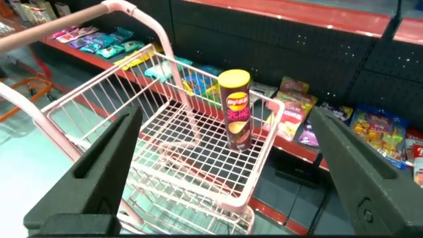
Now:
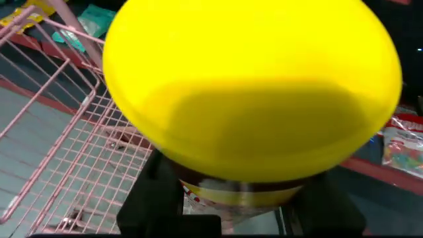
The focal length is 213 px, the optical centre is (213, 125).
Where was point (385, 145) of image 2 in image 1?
[415, 172]
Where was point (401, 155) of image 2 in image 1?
out of view
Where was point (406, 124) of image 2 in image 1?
out of view
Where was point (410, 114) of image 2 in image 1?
out of view
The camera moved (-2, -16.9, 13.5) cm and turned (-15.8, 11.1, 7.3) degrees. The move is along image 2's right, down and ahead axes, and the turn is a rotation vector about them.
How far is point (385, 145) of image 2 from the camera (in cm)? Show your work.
In image 1: (415, 172)
Lens distortion: small
Corrected for the turn = (415, 172) rotated by (15.8, -11.1, -7.3) degrees = (347, 90)
Shift in y = 90 − 145 = -55 px
Pixels from centre = 90 − 125 = -35 px
Depth = (focal length × move down − pixels from centre × move ahead) / shift = (213 × (-16.9) − (-35) × 13.5) / (-55) = (-3599.7 − (-472.5)) / (-55) = -3127.2 / (-55) = 56.9 cm
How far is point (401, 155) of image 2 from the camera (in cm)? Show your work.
In image 1: out of view, so can't triangulate
Depth by eye ≈ 56.1 cm
